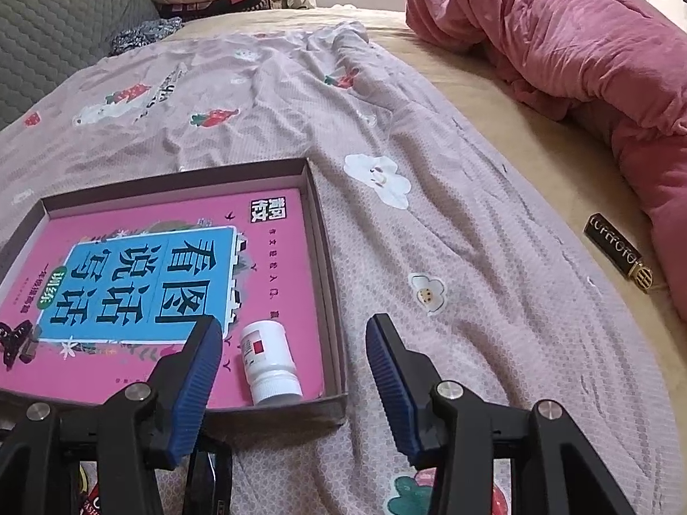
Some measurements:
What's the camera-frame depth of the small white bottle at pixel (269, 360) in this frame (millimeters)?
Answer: roughly 169 mm
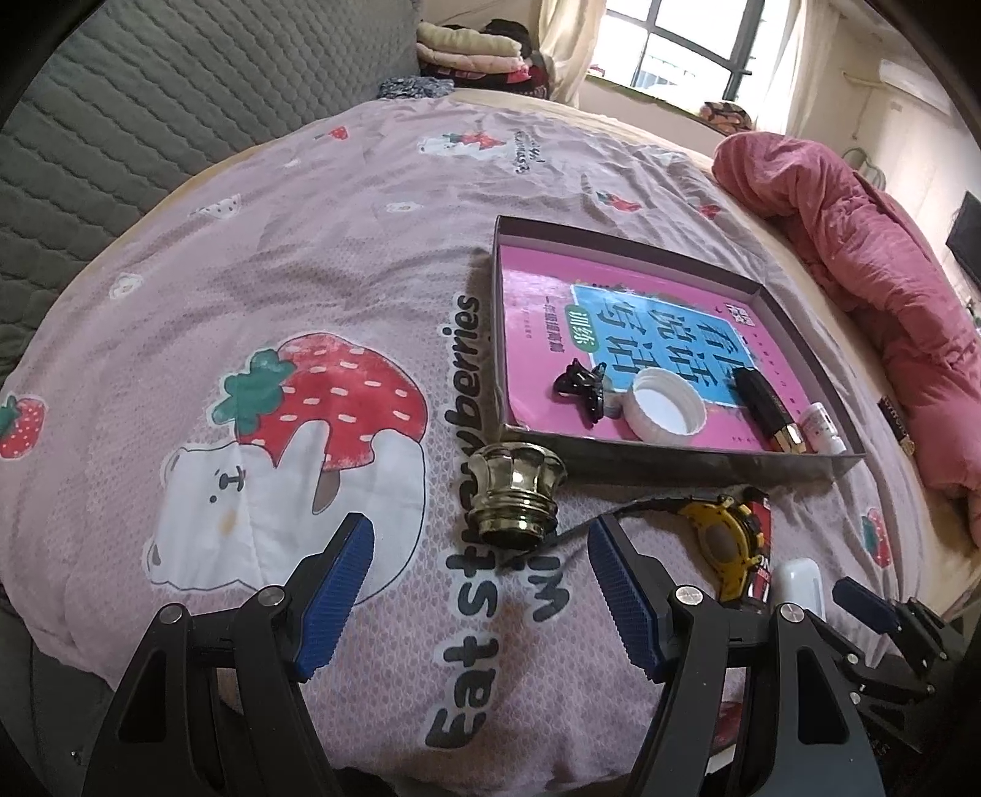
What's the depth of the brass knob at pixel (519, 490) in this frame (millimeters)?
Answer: roughly 145 mm
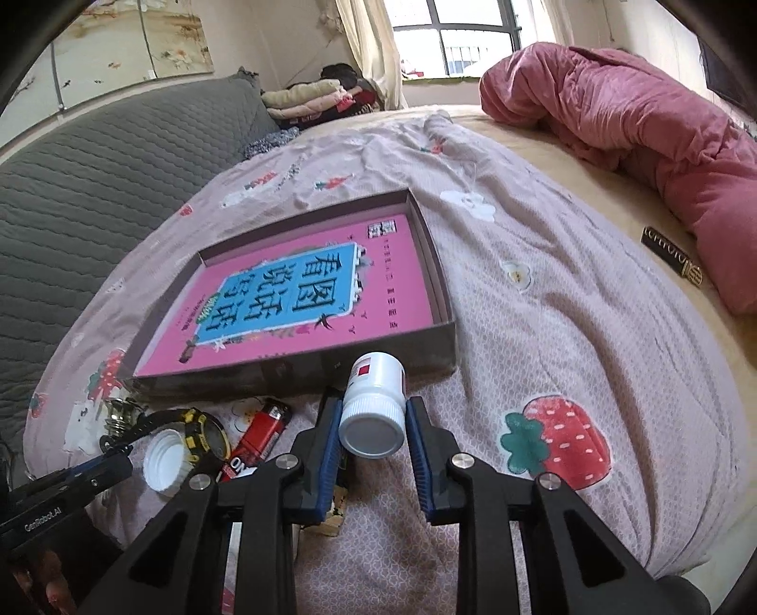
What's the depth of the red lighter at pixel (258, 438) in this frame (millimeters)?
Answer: roughly 165 mm
